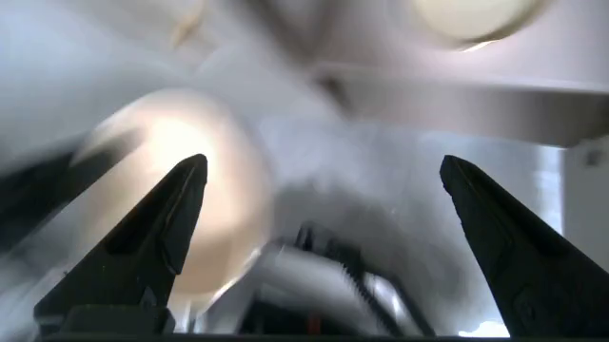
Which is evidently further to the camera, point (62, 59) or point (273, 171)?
point (273, 171)

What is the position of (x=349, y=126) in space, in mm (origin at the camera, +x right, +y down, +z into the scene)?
(117, -112, 804)

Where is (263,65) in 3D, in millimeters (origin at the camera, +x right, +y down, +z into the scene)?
(-56, -143, 423)

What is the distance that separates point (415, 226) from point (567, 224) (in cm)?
28.9

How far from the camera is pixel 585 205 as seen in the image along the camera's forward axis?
0.438 metres

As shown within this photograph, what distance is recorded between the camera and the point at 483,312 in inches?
26.30

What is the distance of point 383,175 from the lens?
30.18 inches

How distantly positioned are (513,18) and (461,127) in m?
0.285

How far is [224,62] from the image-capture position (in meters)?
0.438

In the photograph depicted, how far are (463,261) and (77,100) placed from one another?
2.789 feet

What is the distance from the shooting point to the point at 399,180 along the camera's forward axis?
751mm

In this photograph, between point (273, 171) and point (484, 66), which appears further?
point (273, 171)

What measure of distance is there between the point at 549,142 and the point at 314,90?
42.3 cm

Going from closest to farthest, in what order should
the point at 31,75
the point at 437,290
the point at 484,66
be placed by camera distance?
the point at 484,66, the point at 31,75, the point at 437,290

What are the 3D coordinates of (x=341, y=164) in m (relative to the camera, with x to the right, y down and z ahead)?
(0.096, -0.014, 0.808)

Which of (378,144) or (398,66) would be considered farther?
(378,144)

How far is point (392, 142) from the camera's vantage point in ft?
2.499

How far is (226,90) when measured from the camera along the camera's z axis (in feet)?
1.930

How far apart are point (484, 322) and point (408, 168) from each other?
0.370 m

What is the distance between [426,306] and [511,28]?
1.965 ft

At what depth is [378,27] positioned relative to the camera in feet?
1.288

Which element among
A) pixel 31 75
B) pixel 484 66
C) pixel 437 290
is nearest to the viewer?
pixel 484 66

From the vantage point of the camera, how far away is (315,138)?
838 mm
